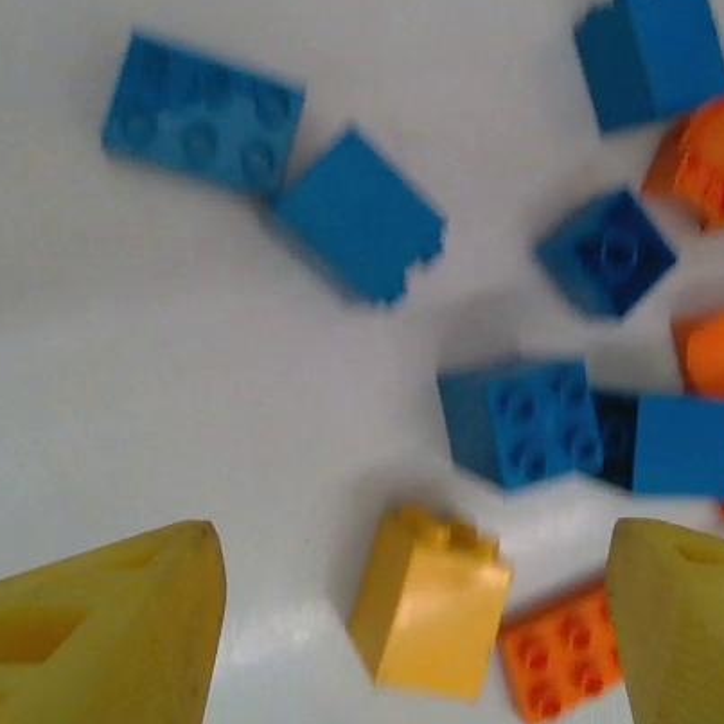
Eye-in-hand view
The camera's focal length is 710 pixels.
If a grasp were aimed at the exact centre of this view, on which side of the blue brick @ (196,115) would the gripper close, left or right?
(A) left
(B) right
(B)
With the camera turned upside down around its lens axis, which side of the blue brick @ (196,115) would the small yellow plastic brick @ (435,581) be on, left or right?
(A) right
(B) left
(B)
